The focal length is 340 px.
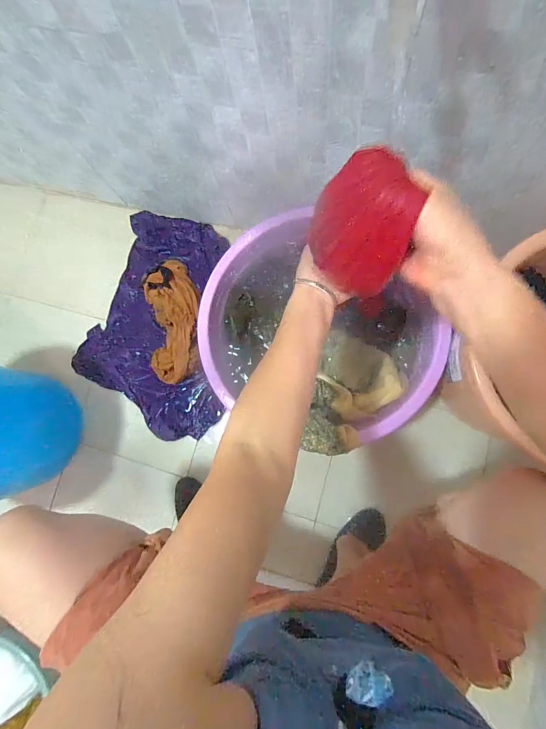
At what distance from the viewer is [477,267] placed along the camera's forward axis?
0.241 m

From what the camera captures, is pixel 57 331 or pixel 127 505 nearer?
pixel 127 505

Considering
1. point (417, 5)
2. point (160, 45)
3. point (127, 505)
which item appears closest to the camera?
point (417, 5)

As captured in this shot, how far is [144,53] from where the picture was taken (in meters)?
0.429

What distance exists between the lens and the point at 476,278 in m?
0.242

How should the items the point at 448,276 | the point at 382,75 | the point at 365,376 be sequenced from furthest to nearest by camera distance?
the point at 365,376 > the point at 382,75 > the point at 448,276

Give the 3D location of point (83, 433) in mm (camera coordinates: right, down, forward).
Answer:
(-445, 163, 796)

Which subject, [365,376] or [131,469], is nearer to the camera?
[365,376]

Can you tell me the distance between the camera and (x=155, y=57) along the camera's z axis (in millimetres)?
430

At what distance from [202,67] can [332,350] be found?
17.05 inches

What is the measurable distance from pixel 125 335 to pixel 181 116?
1.494 feet

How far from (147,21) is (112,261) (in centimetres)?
65.8

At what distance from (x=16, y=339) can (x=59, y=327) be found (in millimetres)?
95

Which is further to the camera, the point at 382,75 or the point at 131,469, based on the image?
the point at 131,469

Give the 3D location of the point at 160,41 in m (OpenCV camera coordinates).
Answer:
(-0.136, -0.389, 0.408)

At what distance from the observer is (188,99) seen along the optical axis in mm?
483

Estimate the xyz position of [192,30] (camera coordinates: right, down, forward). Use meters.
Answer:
(-0.091, -0.377, 0.382)

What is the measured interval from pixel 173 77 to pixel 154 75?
0.096 feet

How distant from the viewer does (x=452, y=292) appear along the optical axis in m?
0.253

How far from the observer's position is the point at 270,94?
17.36 inches

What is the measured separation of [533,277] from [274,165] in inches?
16.90

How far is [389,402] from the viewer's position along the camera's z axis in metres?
0.563

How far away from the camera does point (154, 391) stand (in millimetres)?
760
